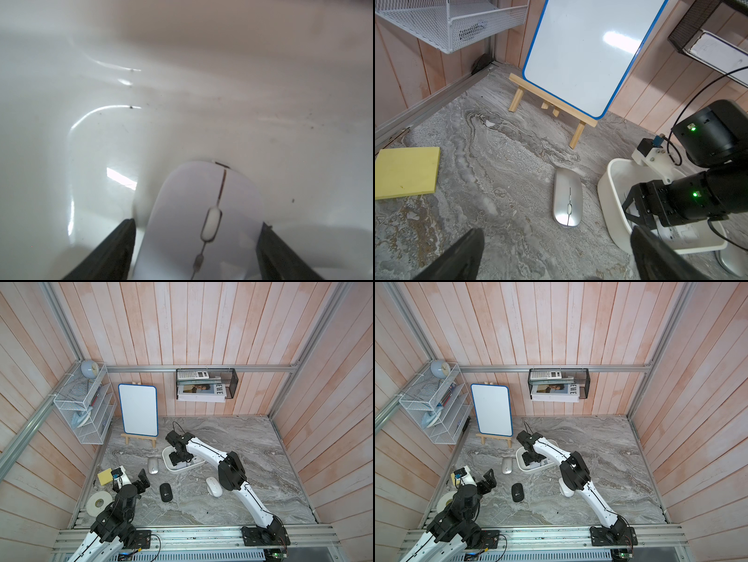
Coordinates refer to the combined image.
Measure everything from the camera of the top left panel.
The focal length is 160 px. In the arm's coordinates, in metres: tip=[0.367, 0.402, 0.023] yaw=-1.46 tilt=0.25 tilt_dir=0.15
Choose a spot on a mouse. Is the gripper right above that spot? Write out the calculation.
Mouse: at (192, 189)
Where the gripper would land: (195, 227)
Offset right in the picture: about -0.002 m
Offset up in the picture: about 0.027 m
Picture right, in the arm's axes = (cos(yaw), sin(yaw)) = (cos(-1.46), sin(-1.46)) = (0.111, -0.994)
Picture up, in the arm's axes = (-sin(yaw), cos(yaw)) = (0.994, 0.111)
Move = offset right * picture right + offset up * picture up = -0.002 * (0.111, -0.994) + 0.027 * (0.994, 0.111) = (0.027, 0.005) m
Target = tip + move = (0.367, 0.402) + (0.027, 0.005) = (0.394, 0.407) m
Length of the move = sqrt(0.027^2 + 0.005^2) = 0.027 m
Lined up (within 0.02 m)? 0.027 >= 0.02, so no
